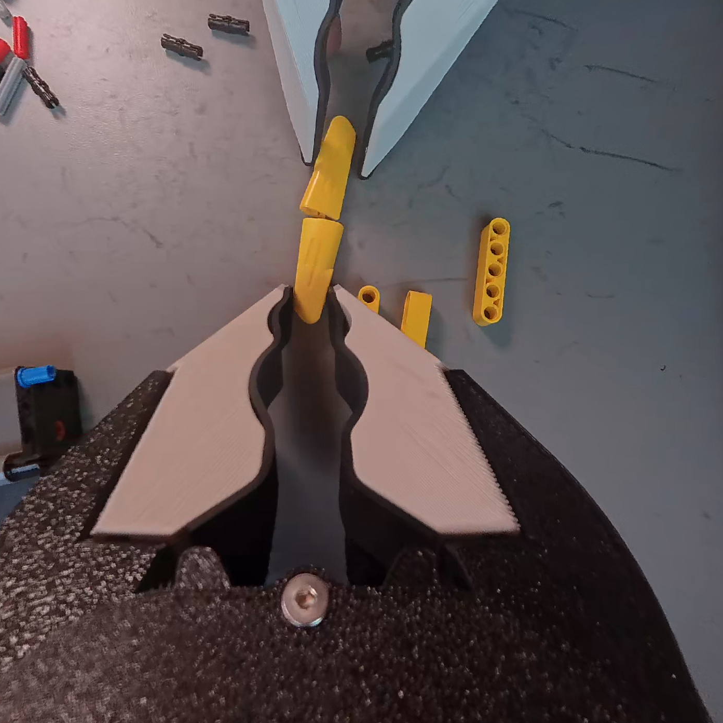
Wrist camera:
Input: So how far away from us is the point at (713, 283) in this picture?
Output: 6.9 in
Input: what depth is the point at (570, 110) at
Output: 6.8 in
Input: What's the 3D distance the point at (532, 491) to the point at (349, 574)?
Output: 3.7 in
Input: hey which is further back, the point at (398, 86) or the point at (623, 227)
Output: The point at (623, 227)
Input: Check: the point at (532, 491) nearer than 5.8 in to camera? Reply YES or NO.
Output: YES
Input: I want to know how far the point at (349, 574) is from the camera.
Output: 5.8 in
